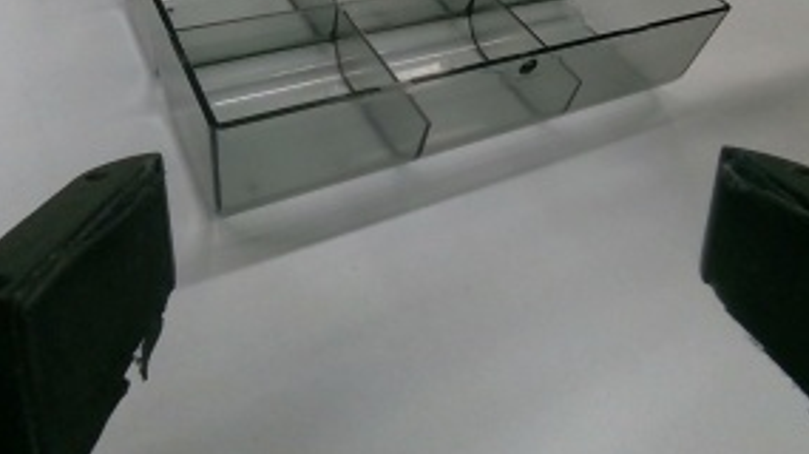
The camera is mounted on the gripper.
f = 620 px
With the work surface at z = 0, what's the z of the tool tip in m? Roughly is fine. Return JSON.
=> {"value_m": 0.06}
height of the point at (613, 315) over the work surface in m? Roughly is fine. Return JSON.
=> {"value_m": 0.00}
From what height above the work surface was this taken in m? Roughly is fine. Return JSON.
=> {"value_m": 0.14}
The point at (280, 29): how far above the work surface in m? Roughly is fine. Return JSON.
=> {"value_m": 0.02}
